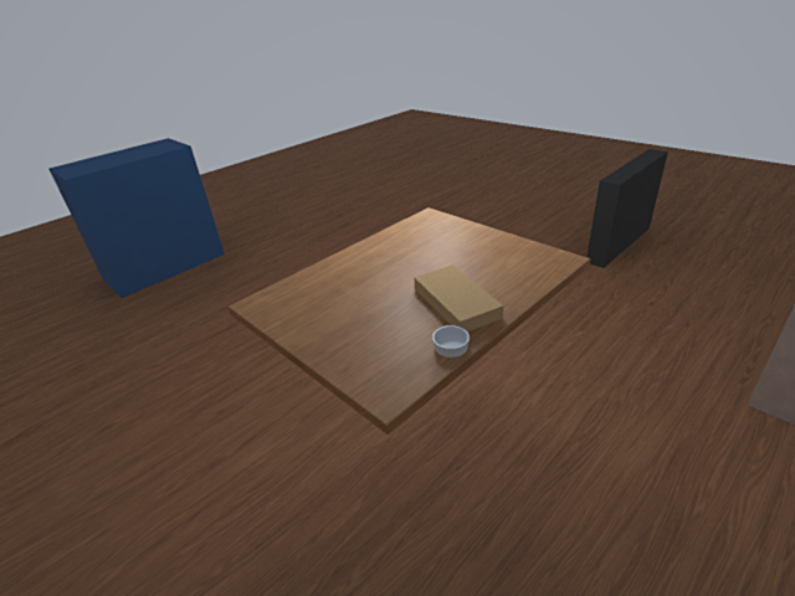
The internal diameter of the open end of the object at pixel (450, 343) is 0.075 meters.
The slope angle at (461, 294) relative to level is 0 deg.
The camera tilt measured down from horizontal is 34 deg.
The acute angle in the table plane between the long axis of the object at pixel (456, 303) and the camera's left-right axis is 64 deg.
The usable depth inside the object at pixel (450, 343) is 0.021 meters.
